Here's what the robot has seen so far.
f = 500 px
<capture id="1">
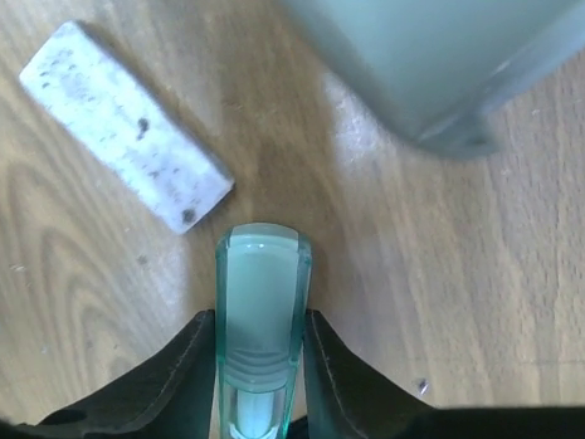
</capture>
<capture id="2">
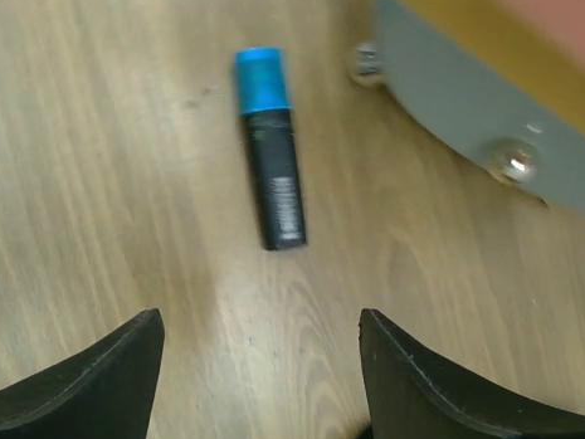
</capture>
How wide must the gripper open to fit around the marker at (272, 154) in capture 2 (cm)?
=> 2.6 cm
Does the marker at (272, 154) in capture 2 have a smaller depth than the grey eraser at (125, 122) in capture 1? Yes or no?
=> No
